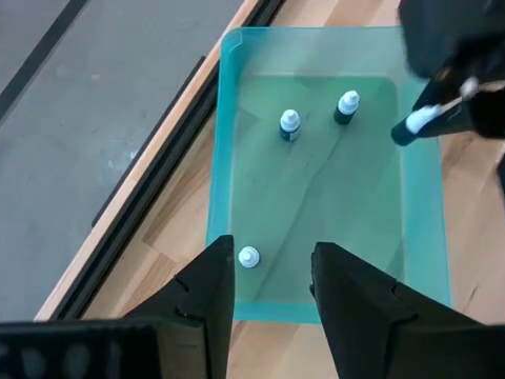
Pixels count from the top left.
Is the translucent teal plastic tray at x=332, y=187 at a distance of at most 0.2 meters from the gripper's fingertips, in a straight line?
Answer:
no
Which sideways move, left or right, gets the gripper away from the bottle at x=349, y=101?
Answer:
left
